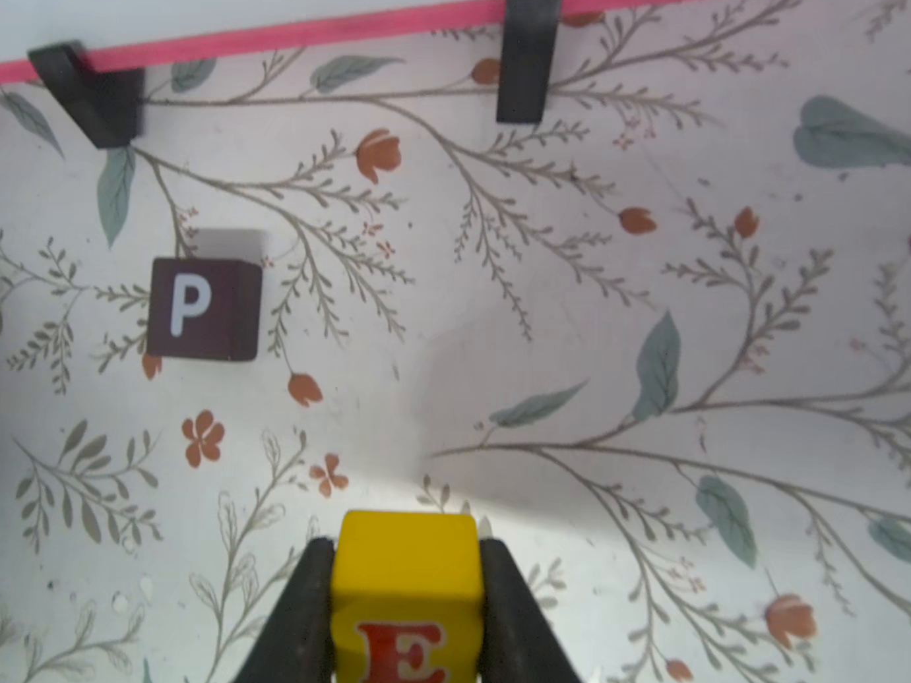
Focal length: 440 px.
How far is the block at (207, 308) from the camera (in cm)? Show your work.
Physical size ≈ 3.4 cm
Edges: (149, 305), (259, 312)
Size in the image = √((259 - 149)² + (312 - 305)²) = 110 px
Depth = focal length × physical size / size in the image = 440 × 3.4 / 110 = 13.6 cm
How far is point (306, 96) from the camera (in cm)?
15.1
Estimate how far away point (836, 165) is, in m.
0.120
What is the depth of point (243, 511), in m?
0.145
